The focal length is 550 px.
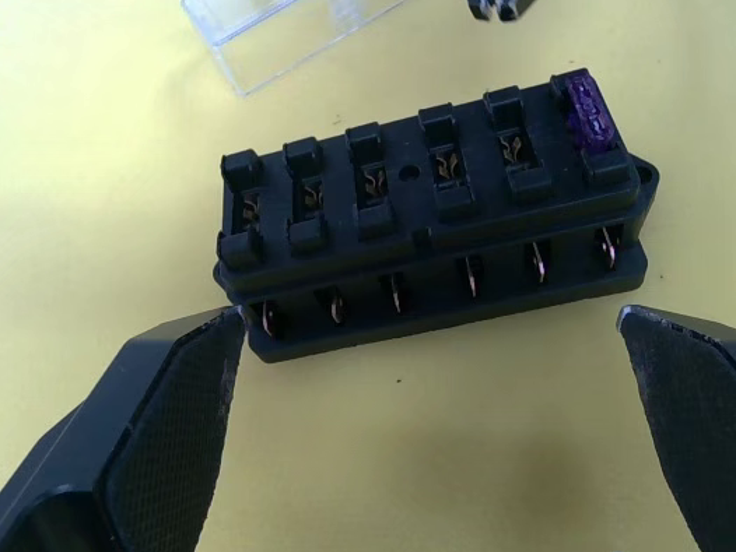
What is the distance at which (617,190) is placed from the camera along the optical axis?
111mm

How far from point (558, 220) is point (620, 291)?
28mm

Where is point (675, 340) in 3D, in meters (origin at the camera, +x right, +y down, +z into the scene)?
(0.048, 0.010, 0.084)

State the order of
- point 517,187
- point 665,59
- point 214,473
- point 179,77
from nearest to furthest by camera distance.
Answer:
point 214,473 → point 517,187 → point 665,59 → point 179,77

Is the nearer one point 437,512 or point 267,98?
point 437,512

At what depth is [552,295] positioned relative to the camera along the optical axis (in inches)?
5.02

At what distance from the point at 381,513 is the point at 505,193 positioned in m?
0.074

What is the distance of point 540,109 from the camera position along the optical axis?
0.128m

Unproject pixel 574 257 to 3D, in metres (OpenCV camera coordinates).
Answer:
(0.048, -0.004, 0.127)

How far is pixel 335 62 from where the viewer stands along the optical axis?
0.196 m

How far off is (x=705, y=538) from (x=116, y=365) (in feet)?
0.277

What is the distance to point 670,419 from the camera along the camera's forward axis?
0.085 m

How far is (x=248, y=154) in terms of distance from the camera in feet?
0.445

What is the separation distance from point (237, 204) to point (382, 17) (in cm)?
10.5

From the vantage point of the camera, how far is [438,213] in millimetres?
117

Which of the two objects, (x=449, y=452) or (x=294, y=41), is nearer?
(x=449, y=452)

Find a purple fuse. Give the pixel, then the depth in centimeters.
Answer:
(586, 106), 11.9 centimeters

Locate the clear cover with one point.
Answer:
(319, 9)

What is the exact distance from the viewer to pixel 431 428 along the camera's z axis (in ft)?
0.410
